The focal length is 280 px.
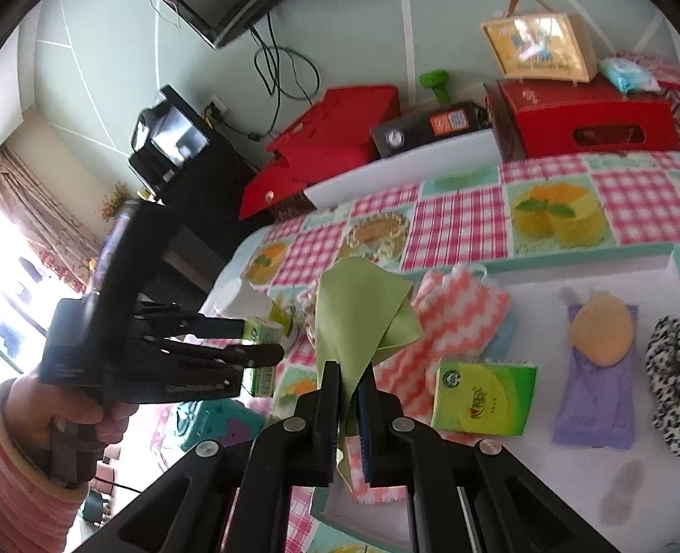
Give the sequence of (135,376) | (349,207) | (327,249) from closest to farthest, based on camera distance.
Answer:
1. (135,376)
2. (327,249)
3. (349,207)

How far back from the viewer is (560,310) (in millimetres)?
174

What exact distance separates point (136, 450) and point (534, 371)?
73.3 centimetres

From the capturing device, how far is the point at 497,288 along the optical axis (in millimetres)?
189

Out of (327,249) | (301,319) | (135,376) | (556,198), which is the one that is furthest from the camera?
(327,249)

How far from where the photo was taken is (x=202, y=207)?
774mm

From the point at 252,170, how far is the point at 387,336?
0.923 meters

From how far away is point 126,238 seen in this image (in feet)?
0.361

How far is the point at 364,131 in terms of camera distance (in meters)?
0.476

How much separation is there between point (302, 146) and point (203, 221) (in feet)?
1.431

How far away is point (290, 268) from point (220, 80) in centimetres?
77.2

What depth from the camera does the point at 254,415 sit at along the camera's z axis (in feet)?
0.935

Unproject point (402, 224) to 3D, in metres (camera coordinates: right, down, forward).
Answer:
(0.084, -0.070, 0.369)

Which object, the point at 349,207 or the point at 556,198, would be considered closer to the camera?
the point at 556,198

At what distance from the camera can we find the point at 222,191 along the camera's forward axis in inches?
32.16

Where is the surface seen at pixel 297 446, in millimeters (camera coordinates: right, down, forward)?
(-13, 50, 72)

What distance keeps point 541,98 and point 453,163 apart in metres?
0.216

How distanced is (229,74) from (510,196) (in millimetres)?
901

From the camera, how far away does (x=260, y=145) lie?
35.31 inches

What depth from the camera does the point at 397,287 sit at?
12.9 cm

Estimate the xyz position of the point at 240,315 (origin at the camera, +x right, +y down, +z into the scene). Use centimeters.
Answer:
(-11.4, 4.3, 30.6)

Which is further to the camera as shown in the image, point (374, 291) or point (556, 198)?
point (556, 198)

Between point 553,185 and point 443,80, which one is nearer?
point 553,185
